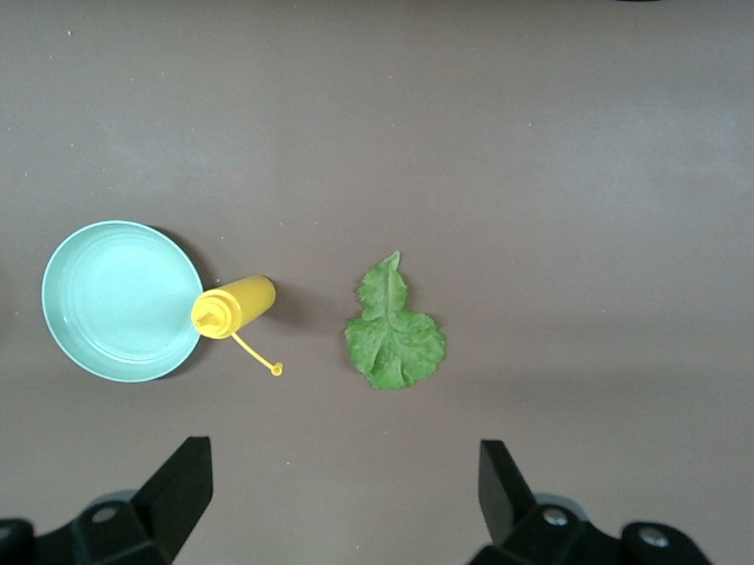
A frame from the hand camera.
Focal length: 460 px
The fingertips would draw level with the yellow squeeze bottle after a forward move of 25.6 cm.
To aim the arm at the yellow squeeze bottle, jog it 12.9 cm left and 0.8 cm up.
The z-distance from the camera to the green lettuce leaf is 56.1 cm.
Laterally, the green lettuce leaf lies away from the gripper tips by 3.5 cm right.
